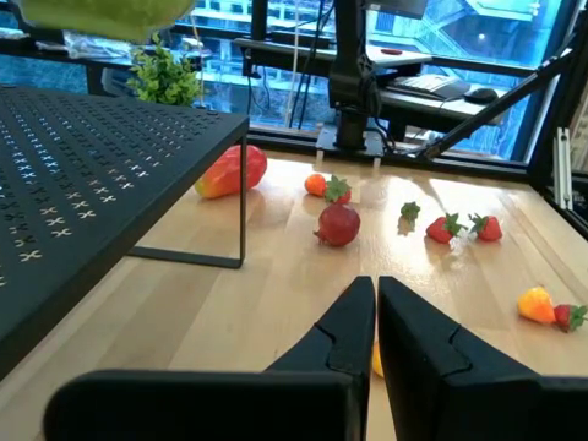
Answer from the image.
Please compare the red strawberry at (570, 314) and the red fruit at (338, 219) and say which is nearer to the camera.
The red strawberry
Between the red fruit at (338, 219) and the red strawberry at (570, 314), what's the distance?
0.249m
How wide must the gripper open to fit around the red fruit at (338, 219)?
0.046m
